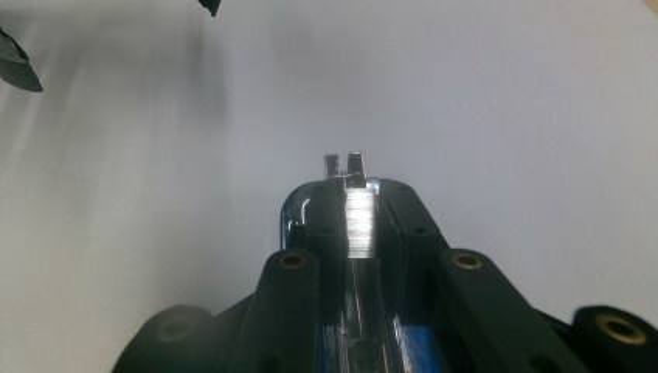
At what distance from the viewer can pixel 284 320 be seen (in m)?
0.05

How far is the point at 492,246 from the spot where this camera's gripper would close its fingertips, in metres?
0.08

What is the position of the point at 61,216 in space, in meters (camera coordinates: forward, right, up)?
(0.164, -0.131, -0.015)

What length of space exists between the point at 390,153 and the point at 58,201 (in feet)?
0.56

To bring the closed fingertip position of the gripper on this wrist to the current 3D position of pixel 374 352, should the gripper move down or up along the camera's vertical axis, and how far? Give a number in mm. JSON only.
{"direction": "down", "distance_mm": 33}

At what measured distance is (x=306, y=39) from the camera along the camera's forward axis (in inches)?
9.22

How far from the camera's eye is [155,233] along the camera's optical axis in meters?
0.16

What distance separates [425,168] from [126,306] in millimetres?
151

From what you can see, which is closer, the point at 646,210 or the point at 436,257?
the point at 436,257

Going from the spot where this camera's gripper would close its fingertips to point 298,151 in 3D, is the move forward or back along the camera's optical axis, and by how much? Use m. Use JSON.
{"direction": "forward", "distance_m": 0.070}

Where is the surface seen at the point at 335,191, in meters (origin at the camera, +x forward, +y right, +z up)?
(0.094, 0.002, -0.002)

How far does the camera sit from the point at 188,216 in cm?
16.2

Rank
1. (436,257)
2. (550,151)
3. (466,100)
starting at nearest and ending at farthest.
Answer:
(436,257), (550,151), (466,100)

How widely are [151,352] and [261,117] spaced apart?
15.9 centimetres

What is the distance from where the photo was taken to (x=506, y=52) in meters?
0.22

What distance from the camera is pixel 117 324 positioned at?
13.7 centimetres

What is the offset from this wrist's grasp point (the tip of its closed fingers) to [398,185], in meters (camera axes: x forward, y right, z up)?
(-0.013, 0.012, 0.007)

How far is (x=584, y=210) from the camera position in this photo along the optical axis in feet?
0.52

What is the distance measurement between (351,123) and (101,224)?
13.7 centimetres

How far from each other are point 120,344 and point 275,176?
96 millimetres

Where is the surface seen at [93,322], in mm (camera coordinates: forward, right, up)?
(137, -96, -56)

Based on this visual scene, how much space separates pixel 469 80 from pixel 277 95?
11.9cm

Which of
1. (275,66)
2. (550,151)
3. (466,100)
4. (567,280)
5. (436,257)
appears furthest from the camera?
(275,66)

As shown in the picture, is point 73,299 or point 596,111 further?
point 596,111

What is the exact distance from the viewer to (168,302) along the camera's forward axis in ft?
0.46

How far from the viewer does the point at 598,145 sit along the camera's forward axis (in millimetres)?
178
